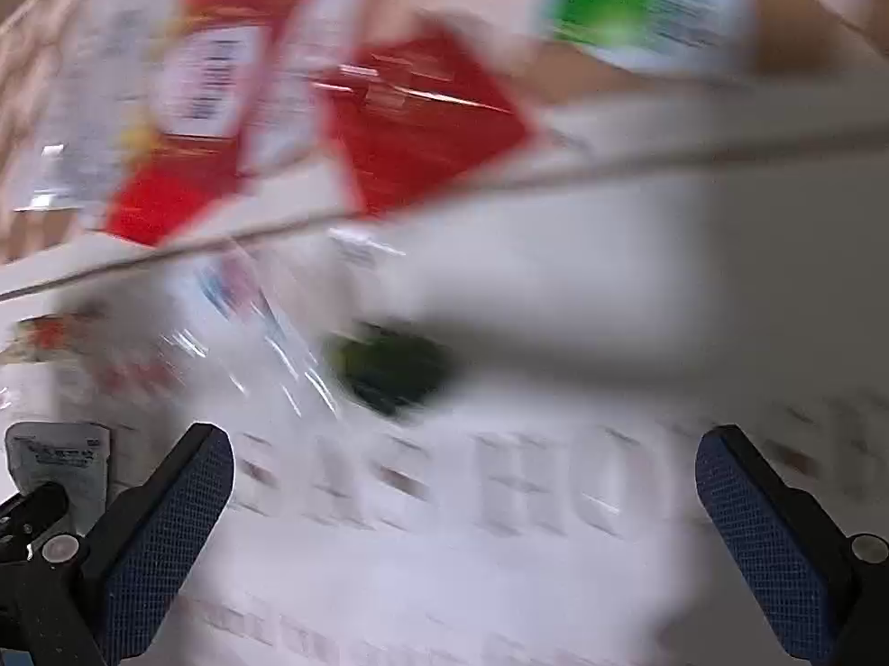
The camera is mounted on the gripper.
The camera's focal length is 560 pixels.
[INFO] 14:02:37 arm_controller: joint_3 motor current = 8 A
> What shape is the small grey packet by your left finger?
It is roughly rectangular with rounded corners.
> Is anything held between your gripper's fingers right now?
No, the fingers are open and nothing is held between them.
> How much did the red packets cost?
I can't tell from the photo.
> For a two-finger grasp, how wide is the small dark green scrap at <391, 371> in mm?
30
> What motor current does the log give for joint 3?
8 A
